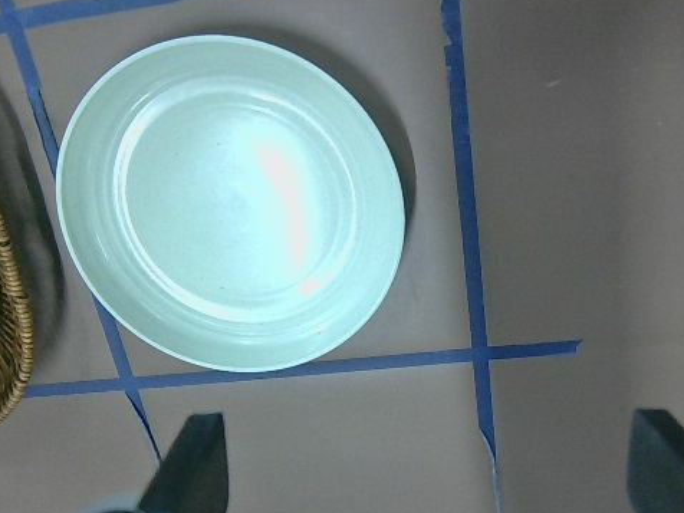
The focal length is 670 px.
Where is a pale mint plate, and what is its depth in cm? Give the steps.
Pixel: (230, 190)
Opposite edges: (103, 76), (356, 329)
Apparent span = sqrt((356 - 103)**2 + (329 - 76)**2) = 358 px
Physical span ~ 19.5 cm
Distance = focal length * physical span / apparent span = 670 * 19.5 / 358 = 36.5 cm
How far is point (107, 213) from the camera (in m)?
0.39
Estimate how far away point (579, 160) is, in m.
0.37
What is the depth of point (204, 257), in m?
0.41
